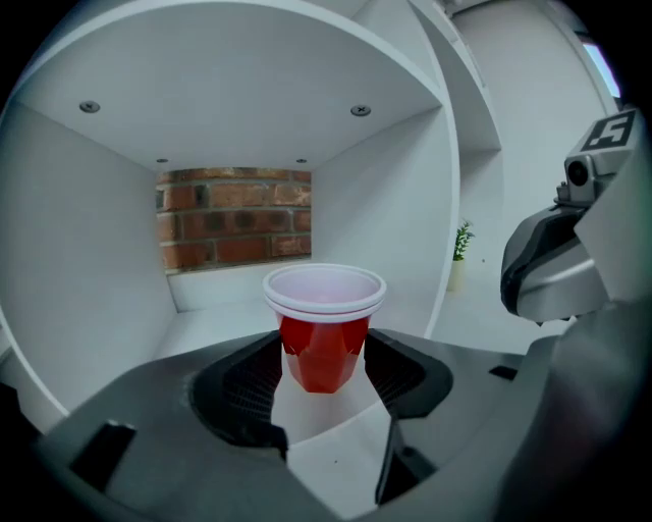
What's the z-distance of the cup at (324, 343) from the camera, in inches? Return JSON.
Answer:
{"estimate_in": 2.8}
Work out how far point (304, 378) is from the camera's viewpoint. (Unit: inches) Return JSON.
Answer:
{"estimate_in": 3.4}
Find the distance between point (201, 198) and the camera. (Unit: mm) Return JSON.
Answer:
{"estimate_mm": 250}
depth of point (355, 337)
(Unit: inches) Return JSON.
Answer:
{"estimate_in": 3.0}
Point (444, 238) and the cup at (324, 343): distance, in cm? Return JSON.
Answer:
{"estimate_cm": 9.7}
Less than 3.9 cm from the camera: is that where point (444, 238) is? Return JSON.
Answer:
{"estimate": false}
